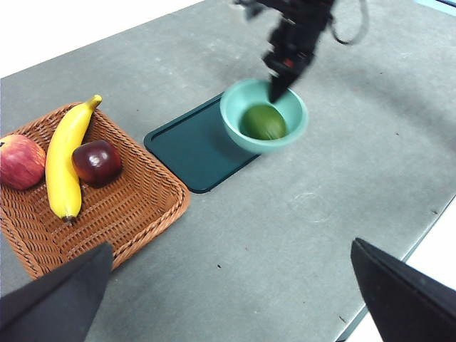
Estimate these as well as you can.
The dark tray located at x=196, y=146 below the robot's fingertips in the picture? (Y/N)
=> N
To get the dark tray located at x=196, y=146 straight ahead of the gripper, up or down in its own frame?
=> down
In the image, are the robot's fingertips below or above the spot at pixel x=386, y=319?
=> above
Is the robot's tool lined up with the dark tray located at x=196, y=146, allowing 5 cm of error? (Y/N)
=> N
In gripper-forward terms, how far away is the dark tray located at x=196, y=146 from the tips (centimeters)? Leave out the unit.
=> 41
